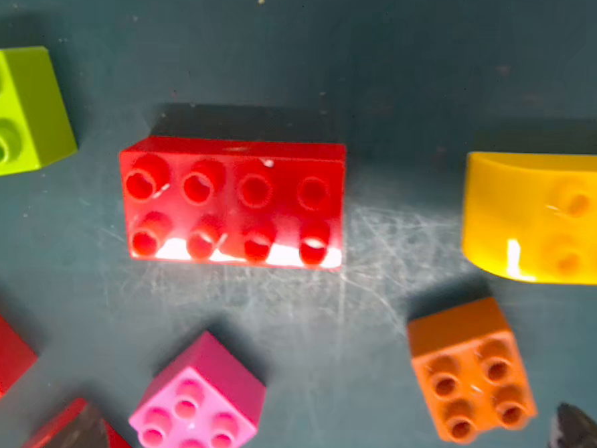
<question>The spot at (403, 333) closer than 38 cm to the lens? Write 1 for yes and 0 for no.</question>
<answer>1</answer>
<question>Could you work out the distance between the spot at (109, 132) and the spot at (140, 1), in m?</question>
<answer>0.040 m</answer>
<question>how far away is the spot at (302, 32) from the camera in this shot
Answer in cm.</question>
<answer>13.2 cm</answer>
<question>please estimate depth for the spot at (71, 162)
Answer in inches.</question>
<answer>6.0 in</answer>
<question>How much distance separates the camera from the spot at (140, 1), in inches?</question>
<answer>5.2 in</answer>
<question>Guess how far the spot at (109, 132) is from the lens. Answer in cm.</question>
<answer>14.9 cm</answer>
